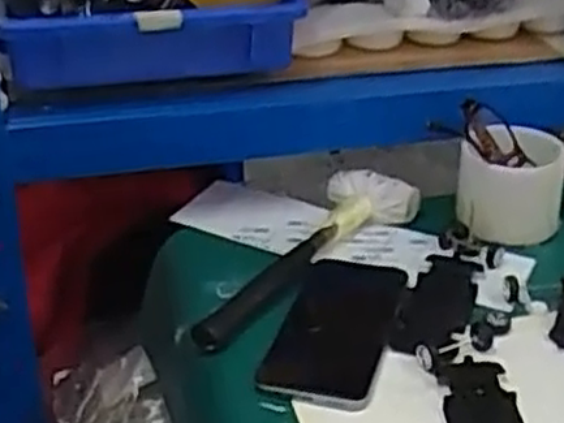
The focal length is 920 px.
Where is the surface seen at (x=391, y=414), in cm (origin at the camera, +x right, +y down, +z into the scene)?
(6.9, 12.8, 58.4)

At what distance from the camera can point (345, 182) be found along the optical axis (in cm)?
80.5

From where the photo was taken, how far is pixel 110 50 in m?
0.729

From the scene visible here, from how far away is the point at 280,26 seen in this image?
758mm

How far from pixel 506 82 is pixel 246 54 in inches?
9.49

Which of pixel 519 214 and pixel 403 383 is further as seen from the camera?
pixel 519 214

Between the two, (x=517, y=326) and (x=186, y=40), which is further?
(x=186, y=40)

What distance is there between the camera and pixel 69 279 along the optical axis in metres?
0.923

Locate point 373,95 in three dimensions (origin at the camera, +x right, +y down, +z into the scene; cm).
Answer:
(8.0, -10.2, 80.5)

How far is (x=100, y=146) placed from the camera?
744 mm

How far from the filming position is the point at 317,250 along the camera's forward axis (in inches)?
29.13

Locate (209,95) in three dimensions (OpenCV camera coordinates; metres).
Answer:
(-0.060, -0.095, 0.764)

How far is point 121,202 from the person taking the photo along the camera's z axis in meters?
0.923

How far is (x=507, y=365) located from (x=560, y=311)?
3.06 inches

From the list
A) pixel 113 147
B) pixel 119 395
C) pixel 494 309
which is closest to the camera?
pixel 494 309

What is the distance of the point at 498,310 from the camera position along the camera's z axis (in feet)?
2.223

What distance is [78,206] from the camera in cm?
92.1

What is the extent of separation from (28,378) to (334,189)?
30.5 centimetres

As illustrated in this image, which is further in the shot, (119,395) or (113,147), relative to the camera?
(119,395)

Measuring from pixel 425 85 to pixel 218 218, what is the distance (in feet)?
0.716

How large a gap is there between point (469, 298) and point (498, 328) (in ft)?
0.135

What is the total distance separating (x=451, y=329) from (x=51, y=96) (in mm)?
362

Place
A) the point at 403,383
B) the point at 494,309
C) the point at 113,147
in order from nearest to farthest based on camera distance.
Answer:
1. the point at 403,383
2. the point at 494,309
3. the point at 113,147
